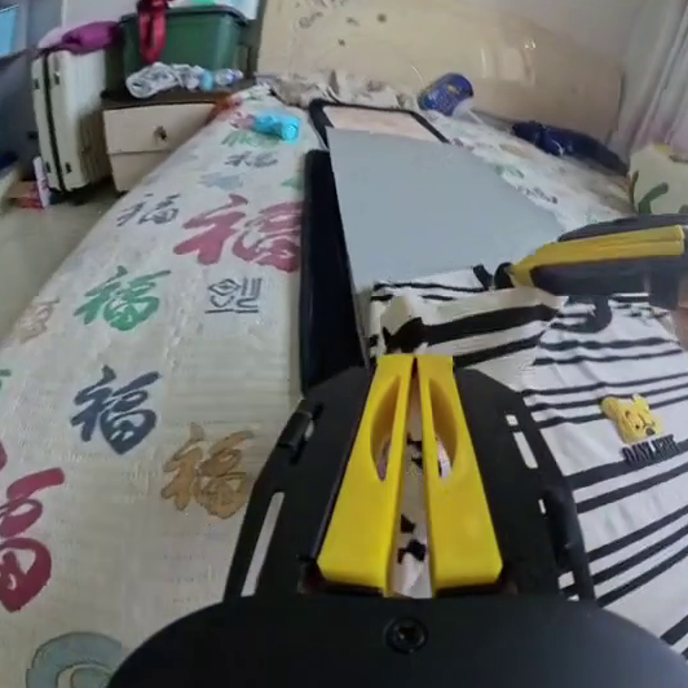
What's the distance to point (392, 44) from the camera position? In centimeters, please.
182.4 centimeters

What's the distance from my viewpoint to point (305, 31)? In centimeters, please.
176.9 centimeters

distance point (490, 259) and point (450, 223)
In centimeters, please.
14.2 centimeters

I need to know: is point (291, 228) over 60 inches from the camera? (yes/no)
no

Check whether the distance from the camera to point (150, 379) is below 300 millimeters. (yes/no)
no

